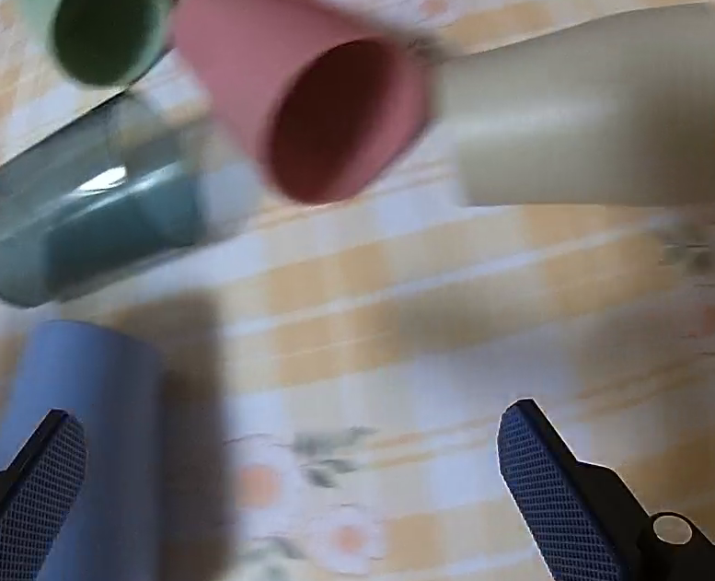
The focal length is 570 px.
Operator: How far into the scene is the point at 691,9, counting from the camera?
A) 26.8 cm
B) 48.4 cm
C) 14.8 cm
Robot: C
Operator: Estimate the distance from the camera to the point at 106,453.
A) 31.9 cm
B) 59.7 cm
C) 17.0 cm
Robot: C
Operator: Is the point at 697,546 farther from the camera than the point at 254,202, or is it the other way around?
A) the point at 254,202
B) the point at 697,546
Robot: A
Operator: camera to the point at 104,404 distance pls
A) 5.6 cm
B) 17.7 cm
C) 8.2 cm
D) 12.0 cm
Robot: B
